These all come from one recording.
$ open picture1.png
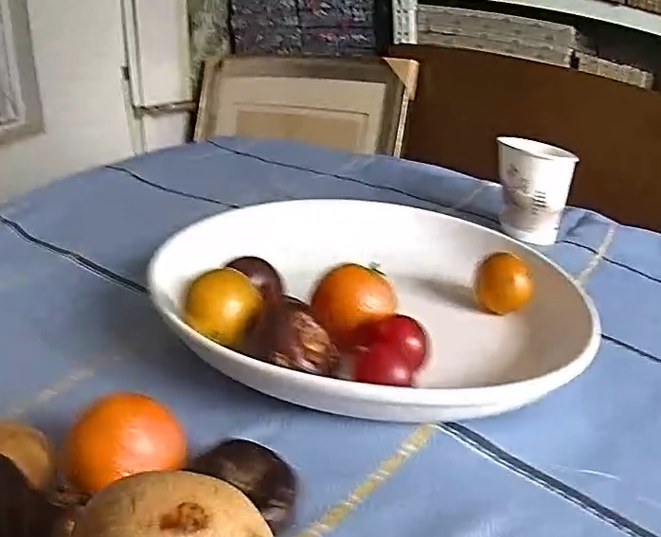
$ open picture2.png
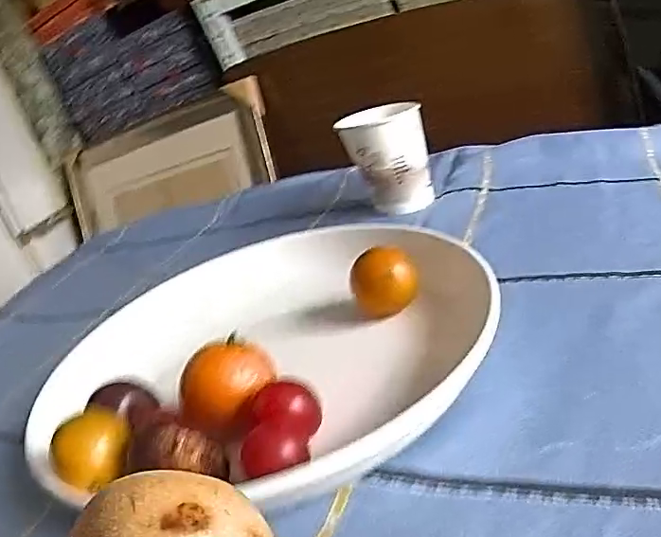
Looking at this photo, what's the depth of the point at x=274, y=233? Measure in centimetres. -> 55.5
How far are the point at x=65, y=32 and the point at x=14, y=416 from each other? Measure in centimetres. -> 156.9
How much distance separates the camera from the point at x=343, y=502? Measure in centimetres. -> 21.8
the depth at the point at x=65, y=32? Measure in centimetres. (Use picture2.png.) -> 157.3
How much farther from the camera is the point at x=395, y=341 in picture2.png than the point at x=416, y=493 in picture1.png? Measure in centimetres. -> 8.3
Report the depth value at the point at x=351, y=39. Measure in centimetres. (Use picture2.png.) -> 128.2
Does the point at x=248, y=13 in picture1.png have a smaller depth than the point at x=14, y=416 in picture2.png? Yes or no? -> no
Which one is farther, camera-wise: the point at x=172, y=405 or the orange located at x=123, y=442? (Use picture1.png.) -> point at x=172, y=405
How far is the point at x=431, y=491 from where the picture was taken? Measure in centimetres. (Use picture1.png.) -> 22.6
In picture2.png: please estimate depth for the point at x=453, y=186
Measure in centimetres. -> 51.8
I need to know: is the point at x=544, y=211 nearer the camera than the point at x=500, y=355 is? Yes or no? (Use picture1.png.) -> no
